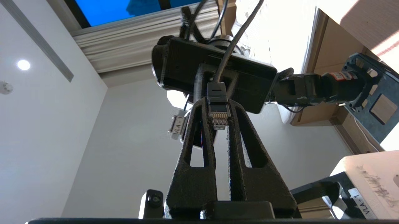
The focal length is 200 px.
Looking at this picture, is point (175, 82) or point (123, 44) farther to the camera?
point (123, 44)

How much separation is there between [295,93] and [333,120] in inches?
79.24

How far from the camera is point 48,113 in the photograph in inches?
99.48

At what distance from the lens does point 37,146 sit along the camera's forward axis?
2281 mm

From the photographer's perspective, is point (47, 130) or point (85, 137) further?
point (85, 137)

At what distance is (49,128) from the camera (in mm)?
2486

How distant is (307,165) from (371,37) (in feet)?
5.858

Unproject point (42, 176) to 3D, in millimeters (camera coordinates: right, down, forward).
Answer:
(-1736, 683, 2205)

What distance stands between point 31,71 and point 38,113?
52.9 cm

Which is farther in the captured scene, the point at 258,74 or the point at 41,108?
the point at 41,108

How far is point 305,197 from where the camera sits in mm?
317

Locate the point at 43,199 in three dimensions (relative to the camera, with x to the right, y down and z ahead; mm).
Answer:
(-1688, 908, 2150)

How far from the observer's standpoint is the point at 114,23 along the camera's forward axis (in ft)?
10.433

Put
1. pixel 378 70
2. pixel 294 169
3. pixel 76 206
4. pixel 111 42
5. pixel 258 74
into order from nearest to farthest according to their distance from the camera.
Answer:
pixel 258 74, pixel 378 70, pixel 294 169, pixel 76 206, pixel 111 42

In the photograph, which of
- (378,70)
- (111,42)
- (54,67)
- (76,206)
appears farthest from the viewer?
(111,42)

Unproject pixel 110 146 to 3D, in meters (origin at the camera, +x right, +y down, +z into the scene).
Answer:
(-1.239, 0.440, 2.748)

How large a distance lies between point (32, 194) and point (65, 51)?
6.673 ft

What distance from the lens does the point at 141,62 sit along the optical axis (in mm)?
3417

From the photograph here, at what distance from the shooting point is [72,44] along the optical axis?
10.404 feet

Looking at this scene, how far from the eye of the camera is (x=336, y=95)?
1.821ft

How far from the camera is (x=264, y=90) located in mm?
200

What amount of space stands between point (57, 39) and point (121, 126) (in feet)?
5.221

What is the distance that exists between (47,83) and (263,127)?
276.6 cm
